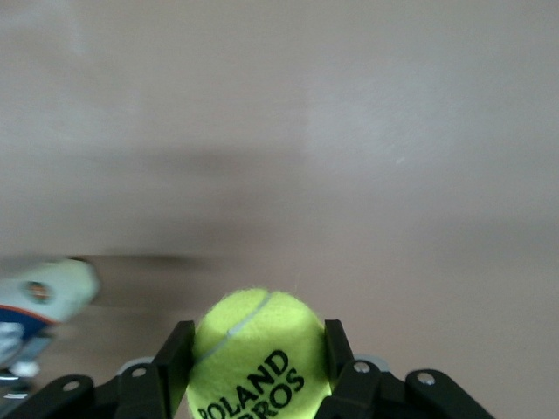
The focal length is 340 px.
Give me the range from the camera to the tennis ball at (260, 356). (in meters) 0.122
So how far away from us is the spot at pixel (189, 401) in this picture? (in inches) 5.2
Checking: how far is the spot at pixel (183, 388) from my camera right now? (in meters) 0.135
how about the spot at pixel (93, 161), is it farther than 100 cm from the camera no
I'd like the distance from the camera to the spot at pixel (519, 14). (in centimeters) 38.5
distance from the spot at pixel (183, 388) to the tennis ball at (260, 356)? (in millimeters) 40
